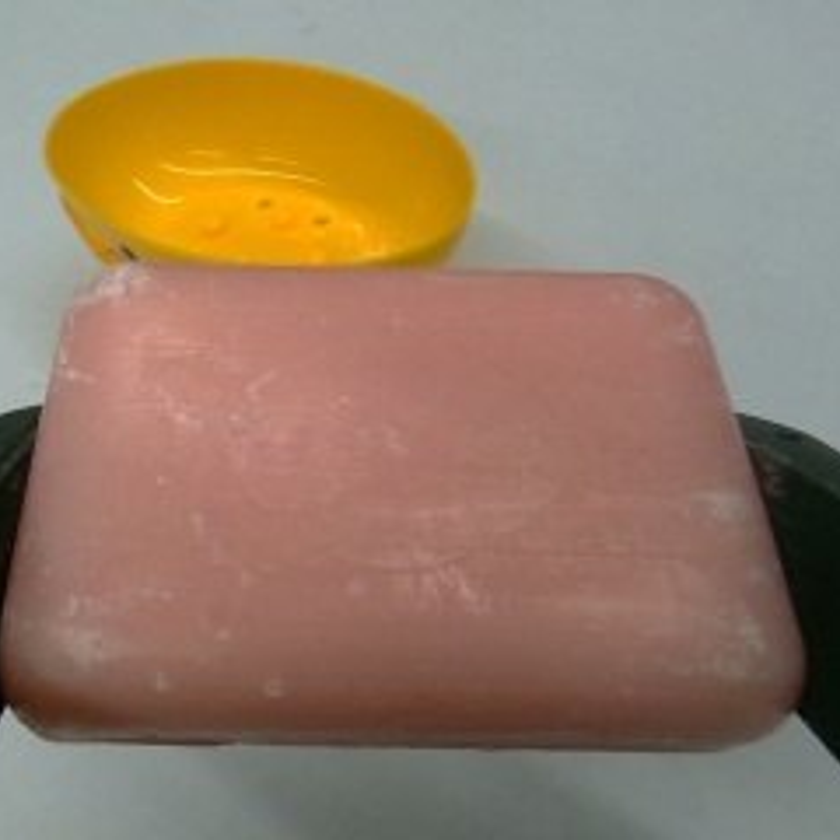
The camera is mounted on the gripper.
Operator: To get the yellow oval dish at x=257, y=162 more centred, should the arm rotate the camera a bit right?
Robot: no
Operator: From the middle of the image, which direction, right or left, should a sideways sweep go so that it reaches the border having never met the yellow oval dish at x=257, y=162?
Robot: right
